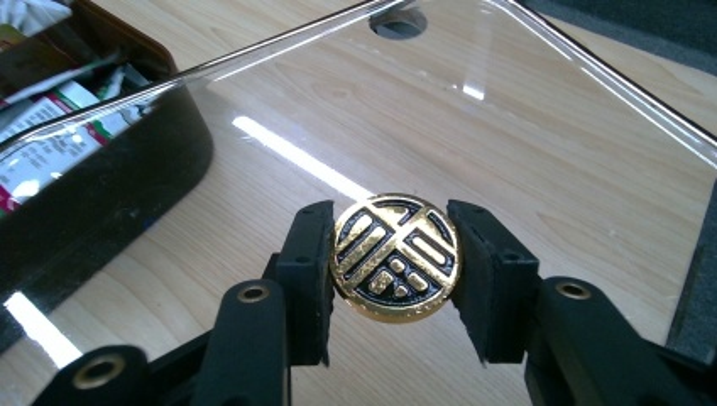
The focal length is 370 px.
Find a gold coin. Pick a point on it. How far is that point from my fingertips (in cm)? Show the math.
Where the fingertips would meet: pixel (387, 224), depth ≈ 11.2 cm
Gold coin: pixel (394, 261), depth ≈ 8.7 cm
Ahead = object depth - fingertip depth = 8.7 - 11.2 = -2.5 cm
Right of the fingertips ≈ 0.0 cm
Down from the fingertips ≈ 0.7 cm
Straight-line distance = √(ahead² + right² + down²) = √((-2.5)² + 0.0² + 0.7²) = 2.6 cm
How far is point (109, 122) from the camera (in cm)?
18.6
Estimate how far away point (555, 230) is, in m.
0.215
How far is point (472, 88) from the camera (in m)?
0.274
